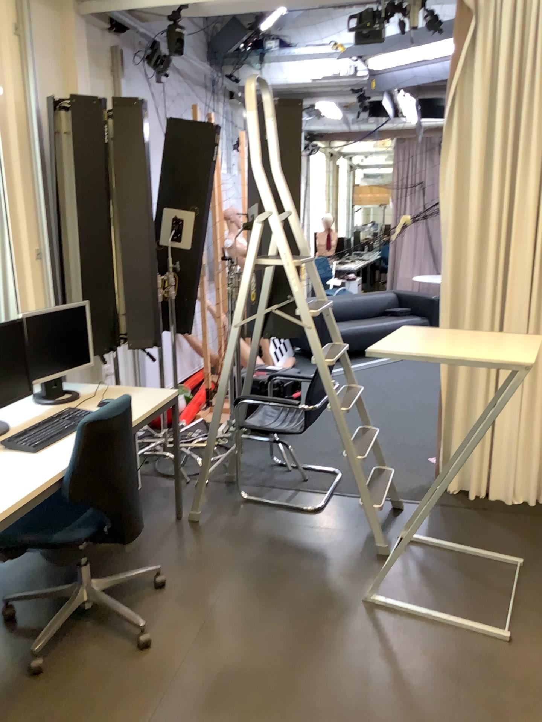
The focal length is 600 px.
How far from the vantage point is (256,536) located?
309 centimetres

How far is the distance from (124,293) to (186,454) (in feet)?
3.78

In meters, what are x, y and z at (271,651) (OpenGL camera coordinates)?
(0.00, -1.13, -2.26)

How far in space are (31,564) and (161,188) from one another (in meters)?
2.18

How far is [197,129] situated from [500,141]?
176 centimetres

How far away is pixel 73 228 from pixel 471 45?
7.46ft

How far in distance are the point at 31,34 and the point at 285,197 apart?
160cm

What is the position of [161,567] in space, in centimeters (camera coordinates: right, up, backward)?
(-51, -99, -279)

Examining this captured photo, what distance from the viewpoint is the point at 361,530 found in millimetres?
3135

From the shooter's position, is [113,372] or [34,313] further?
[113,372]

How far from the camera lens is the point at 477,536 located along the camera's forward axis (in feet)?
9.99

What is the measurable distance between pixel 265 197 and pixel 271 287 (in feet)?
1.77

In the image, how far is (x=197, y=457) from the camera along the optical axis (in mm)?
3658

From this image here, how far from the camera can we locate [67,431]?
2492 millimetres

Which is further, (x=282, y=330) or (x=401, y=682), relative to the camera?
(x=282, y=330)

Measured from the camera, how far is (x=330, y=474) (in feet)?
12.7

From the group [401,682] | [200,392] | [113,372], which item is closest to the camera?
[401,682]

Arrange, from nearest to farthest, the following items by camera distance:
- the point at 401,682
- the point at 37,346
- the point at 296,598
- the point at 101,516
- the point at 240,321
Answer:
1. the point at 401,682
2. the point at 101,516
3. the point at 296,598
4. the point at 37,346
5. the point at 240,321

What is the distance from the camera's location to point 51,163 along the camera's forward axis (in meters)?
3.29

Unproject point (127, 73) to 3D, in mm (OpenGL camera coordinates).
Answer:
(-998, 1957, -4195)

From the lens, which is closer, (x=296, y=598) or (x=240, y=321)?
(x=296, y=598)

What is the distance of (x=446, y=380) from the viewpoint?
11.4ft

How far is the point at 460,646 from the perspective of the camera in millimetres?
2279
